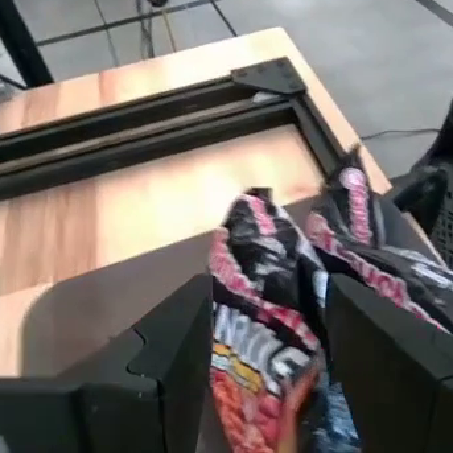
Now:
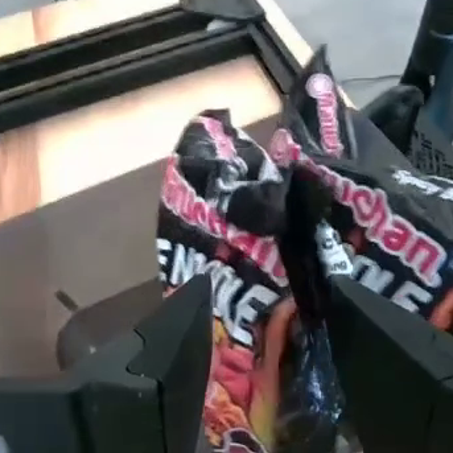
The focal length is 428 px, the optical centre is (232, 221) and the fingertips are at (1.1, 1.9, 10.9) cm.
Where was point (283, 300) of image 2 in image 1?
[311, 361]
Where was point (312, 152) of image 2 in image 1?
[343, 238]
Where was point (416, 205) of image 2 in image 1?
[431, 295]
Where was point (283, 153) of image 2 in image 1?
[317, 234]
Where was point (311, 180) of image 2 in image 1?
[341, 262]
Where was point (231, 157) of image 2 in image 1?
[272, 237]
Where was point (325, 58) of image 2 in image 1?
[358, 154]
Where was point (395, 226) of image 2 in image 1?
[412, 310]
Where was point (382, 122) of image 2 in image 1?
[409, 201]
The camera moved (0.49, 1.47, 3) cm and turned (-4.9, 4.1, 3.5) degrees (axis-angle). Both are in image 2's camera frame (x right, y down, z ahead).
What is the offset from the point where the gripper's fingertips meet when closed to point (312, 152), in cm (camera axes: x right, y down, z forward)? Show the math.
Match in image 1: (343, 238)
Lens distortion: small
With the camera's turn undone = (343, 238) rotated by (4.9, -4.1, -3.5) degrees = (311, 196)
Parallax in y = 196 - 152 = 44 px
Pixels from centre = 196 - 221 = -25 px
Depth = (focal length × move down - pixels from centre × move ahead) / parallax = (428 × 1.47 - (-25) × 3) / 44 = (629.16 - (-75)) / 44 = 704.16 / 44 = 16.0 cm
Right of the camera = (x - centre x) × depth / focal length = (312 - 232) × 16.0 / 428 = 3.0 cm
Down from the camera = (y - centre y) × depth / focal length = (152 - 221) × 16.0 / 428 = -2.6 cm
From the fingertips = (right, down, depth) - fingertips = (3.0, -2.6, 16.0) - (1.1, 1.9, 10.9) = (1.9, -4.5, 5.1) cm
Would the fingertips close on that exact spot? no
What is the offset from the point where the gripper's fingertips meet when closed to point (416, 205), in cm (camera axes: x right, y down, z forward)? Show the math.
Match in image 1: (431, 295)
Lens distortion: small
With the camera's turn undone = (431, 295) rotated by (4.9, -4.1, -3.5) degrees = (396, 245)
Parallax in y = 245 - 205 = 40 px
Pixels from centre = 245 - 221 = 24 px
Depth = (focal length × move down - pixels from centre × move ahead) / parallax = (428 × 1.47 - 24 × 3) / 40 = (629.16 - 72) / 40 = 557.16 / 40 = 13.9 cm
Right of the camera = (x - centre x) × depth / focal length = (416 - 232) × 13.9 / 428 = 6.0 cm
Down from the camera = (y - centre y) × depth / focal length = (205 - 221) × 13.9 / 428 = -0.5 cm
From the fingertips = (right, down, depth) - fingertips = (6.0, -0.5, 13.9) - (1.1, 1.9, 10.9) = (4.9, -2.4, 3.0) cm
Would the fingertips close on that exact spot? no
